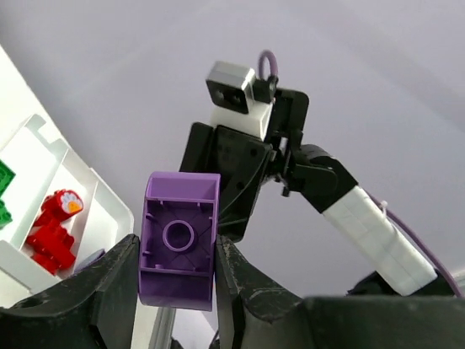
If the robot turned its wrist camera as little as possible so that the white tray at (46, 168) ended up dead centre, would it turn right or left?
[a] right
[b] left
b

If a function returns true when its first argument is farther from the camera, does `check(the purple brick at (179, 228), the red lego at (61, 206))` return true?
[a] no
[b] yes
a

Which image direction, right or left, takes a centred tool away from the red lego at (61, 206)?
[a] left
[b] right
b

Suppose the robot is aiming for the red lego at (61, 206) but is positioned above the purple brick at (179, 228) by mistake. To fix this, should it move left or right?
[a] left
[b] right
a

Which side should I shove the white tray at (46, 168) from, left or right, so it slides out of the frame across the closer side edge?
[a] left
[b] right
b

